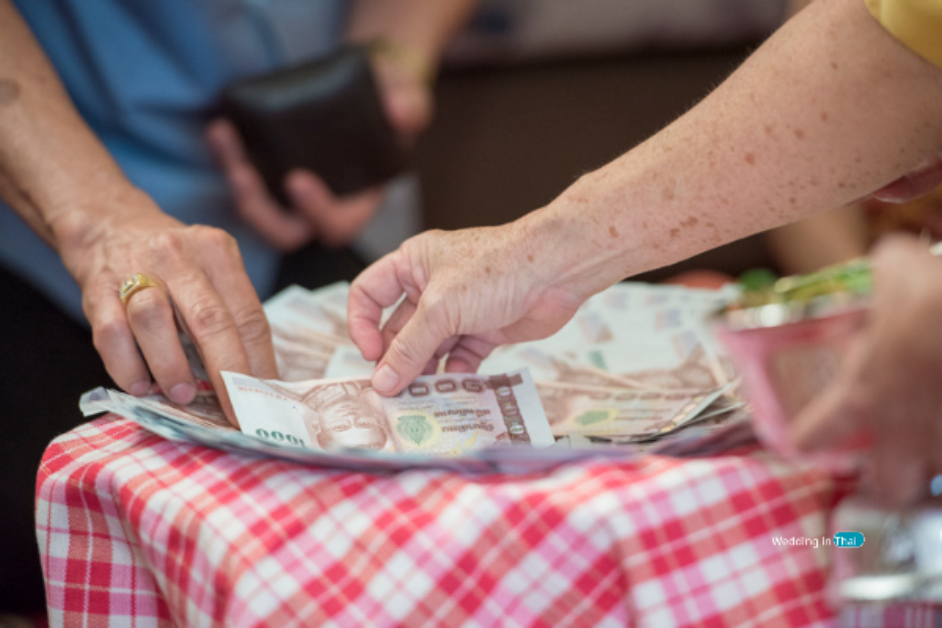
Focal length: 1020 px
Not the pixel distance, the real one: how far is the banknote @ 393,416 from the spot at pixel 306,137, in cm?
25.8

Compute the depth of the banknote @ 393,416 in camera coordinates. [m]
0.481

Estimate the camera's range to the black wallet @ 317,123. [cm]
66.0

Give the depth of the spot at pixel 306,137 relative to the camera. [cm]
66.7

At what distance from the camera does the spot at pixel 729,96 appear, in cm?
42.6

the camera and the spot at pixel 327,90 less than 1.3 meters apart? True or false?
true

